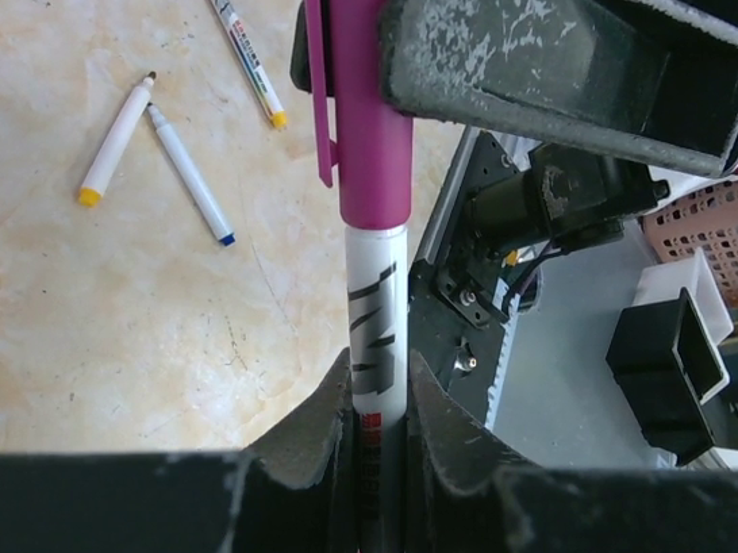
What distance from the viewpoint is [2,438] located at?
0.212m

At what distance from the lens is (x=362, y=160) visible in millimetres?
75

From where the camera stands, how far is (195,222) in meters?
0.294

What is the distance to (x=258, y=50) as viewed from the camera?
13.91 inches

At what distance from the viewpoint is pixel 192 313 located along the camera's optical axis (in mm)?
281

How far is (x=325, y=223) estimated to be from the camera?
36.0 cm

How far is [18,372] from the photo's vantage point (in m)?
0.221

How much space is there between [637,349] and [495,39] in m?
0.604

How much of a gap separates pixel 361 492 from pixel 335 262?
0.260 metres

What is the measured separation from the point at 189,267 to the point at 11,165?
0.091m

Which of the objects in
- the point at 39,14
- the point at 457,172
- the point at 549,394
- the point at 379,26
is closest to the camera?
the point at 379,26

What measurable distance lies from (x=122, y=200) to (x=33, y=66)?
0.071 meters

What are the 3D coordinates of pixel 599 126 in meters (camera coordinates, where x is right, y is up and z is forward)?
(0.039, 0.025, 0.089)

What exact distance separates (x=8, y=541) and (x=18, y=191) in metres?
0.252

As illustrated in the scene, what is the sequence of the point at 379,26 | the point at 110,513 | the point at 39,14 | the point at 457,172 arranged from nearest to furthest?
the point at 110,513
the point at 379,26
the point at 39,14
the point at 457,172

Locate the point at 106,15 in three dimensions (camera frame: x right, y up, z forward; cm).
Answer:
(-13.9, 13.8, 28.4)

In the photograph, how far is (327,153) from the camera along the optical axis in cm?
7.8

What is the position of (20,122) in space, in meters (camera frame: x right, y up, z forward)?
(-0.158, 0.070, 0.244)

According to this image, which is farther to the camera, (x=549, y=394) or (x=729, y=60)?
(x=549, y=394)

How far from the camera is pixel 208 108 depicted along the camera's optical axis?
1.036ft

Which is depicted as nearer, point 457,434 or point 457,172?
point 457,434

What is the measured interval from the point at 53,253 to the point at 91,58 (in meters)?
0.105

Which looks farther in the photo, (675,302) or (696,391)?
(696,391)
